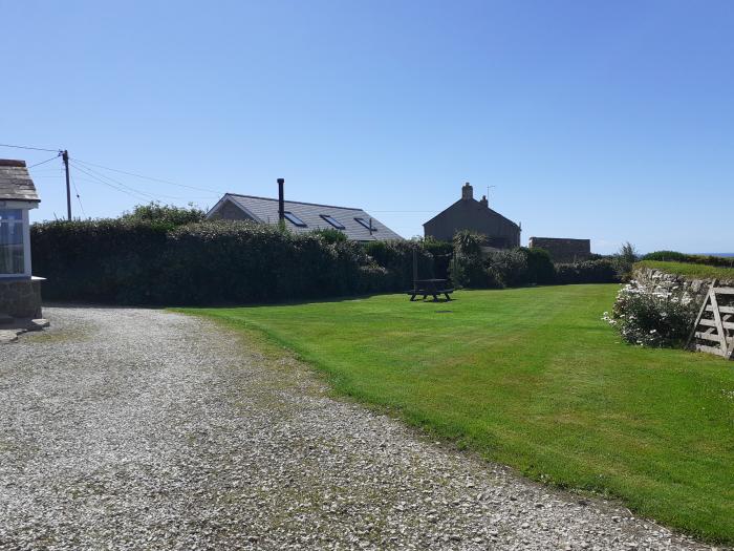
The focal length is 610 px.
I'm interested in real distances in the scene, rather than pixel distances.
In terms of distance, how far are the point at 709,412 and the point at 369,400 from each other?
4435mm

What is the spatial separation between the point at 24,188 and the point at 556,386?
1600 cm

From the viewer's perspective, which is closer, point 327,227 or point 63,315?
point 63,315

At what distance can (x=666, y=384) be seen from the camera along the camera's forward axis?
9.32 m

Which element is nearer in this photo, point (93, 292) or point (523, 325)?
point (523, 325)

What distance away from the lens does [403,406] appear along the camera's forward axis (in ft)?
27.0

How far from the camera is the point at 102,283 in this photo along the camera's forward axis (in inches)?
948

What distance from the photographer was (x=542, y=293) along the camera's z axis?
32.6m

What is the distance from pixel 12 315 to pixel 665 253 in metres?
22.2

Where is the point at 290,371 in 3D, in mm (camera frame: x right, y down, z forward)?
(-1341, 1684, 10711)

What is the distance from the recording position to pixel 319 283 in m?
29.6

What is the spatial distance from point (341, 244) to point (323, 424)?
23560 mm

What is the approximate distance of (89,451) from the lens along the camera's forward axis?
6.57m

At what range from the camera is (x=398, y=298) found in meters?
27.9

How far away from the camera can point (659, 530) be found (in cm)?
494

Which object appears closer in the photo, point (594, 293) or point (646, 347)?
point (646, 347)

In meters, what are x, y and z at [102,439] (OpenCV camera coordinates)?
(-3.06, 1.89, 7.01)

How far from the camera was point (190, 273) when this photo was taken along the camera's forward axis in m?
24.8

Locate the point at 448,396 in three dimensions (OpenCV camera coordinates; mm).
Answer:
(1180, 1751, 8812)

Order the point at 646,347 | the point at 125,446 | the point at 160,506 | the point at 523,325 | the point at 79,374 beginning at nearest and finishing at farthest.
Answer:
the point at 160,506, the point at 125,446, the point at 79,374, the point at 646,347, the point at 523,325

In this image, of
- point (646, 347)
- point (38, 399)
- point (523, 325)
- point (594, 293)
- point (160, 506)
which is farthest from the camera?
point (594, 293)

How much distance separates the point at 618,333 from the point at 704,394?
22.3 ft

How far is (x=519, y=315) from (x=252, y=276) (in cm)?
1206
